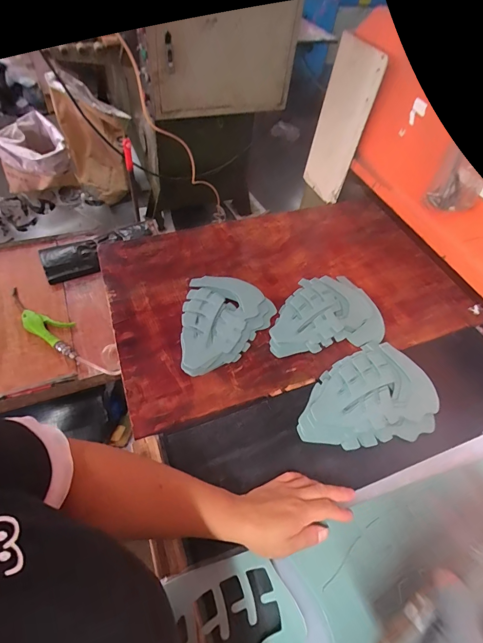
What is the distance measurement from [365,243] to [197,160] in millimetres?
1169

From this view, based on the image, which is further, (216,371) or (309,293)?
(309,293)

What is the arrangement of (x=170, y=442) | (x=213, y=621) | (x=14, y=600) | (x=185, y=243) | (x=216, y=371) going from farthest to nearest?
1. (x=185, y=243)
2. (x=216, y=371)
3. (x=170, y=442)
4. (x=213, y=621)
5. (x=14, y=600)

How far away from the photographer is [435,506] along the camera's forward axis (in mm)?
415

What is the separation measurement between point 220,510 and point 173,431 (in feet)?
0.497

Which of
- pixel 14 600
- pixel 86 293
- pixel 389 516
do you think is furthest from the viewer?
pixel 86 293

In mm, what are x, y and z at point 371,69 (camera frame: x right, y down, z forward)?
(254, -492, 677)

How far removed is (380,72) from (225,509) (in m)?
0.801

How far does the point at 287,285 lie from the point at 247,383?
0.227 meters

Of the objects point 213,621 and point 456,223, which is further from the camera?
point 456,223

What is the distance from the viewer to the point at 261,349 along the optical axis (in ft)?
1.917

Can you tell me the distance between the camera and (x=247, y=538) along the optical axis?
0.373m

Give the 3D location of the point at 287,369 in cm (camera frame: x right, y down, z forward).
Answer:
(7.4, 7.8, 56.5)

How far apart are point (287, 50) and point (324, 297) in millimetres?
1261

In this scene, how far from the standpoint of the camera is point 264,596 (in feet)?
1.208

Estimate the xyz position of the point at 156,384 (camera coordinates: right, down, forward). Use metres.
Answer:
(-0.132, 0.097, 0.536)

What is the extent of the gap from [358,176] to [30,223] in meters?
1.598

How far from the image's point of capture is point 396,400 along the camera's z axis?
524 mm

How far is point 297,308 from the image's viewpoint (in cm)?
62.2

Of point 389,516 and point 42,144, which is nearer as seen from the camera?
point 389,516

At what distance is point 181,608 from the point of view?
35.0cm

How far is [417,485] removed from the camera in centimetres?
43.4

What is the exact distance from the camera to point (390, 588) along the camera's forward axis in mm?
374
